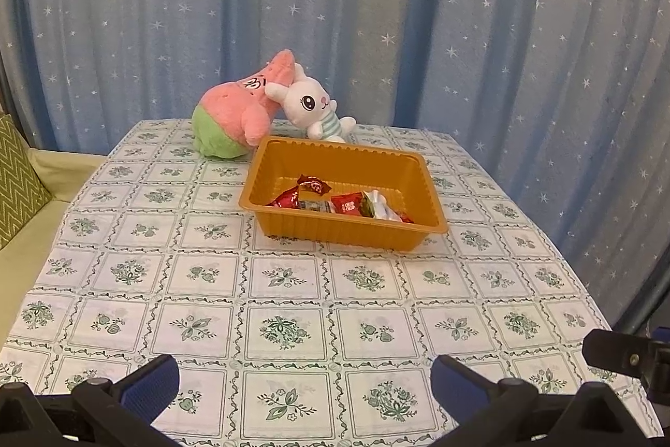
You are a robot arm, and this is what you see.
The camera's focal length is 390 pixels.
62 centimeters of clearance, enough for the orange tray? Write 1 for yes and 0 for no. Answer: 1
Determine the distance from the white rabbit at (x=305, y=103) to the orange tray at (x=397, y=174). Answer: 21.3 centimeters
